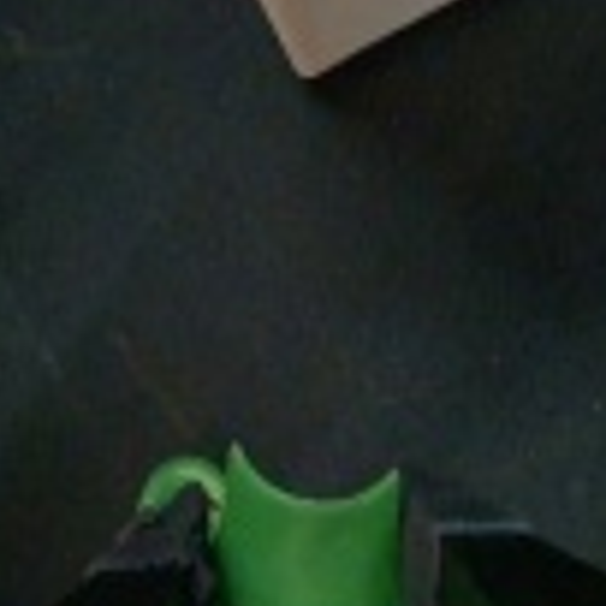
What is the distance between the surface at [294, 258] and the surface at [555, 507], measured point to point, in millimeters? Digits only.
63
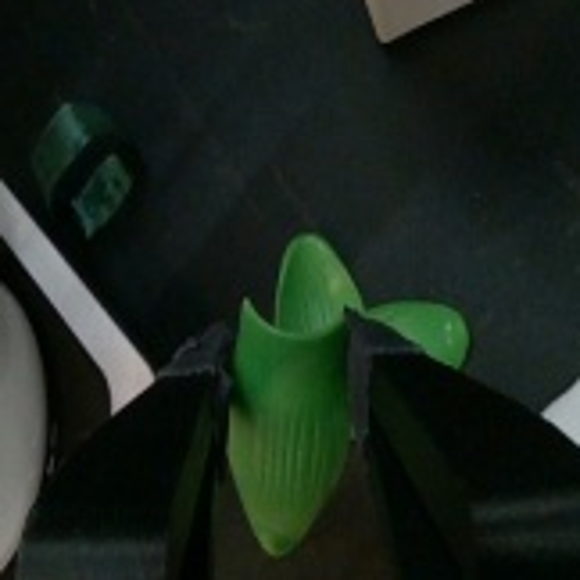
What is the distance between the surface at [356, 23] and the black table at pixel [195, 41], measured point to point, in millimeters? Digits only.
70
